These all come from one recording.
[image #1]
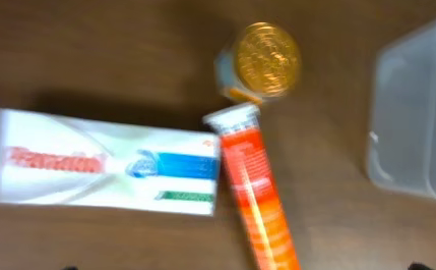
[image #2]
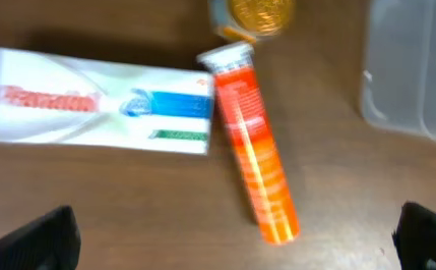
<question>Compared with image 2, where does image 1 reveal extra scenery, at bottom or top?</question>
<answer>Top.</answer>
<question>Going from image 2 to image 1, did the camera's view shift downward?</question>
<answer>No.</answer>
